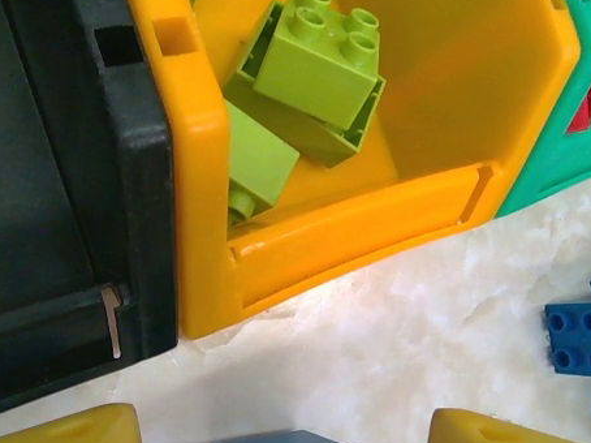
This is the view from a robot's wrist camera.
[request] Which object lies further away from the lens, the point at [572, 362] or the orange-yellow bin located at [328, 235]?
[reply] the point at [572, 362]
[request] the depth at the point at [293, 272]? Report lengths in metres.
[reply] 0.140m
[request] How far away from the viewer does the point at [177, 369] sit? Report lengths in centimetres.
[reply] 15.7cm
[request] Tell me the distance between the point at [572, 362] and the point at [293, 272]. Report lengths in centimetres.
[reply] 15.4cm
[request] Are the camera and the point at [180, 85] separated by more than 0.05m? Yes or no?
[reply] yes
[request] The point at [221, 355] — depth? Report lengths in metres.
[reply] 0.164m
